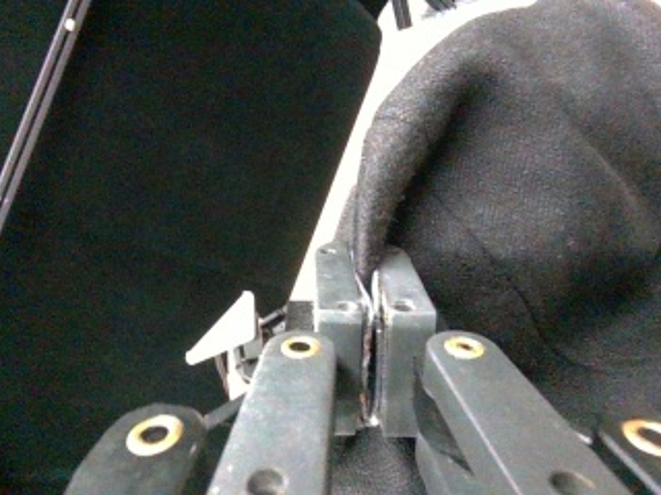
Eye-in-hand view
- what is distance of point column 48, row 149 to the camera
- About 1017 millimeters from the camera.
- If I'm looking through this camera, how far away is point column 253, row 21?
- Point column 253, row 21 sits about 1206 millimeters away.
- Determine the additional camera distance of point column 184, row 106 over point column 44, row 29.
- by 224 millimeters
